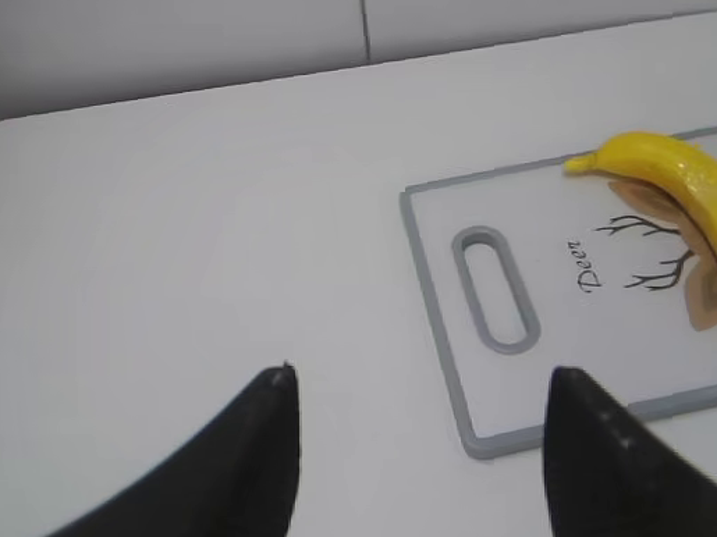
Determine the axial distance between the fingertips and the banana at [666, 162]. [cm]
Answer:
about 38.4 cm
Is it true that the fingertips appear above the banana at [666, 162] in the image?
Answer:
no
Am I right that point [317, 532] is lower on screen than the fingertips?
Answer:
yes
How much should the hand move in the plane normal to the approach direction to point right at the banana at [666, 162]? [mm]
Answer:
right: 181 mm and down: 49 mm
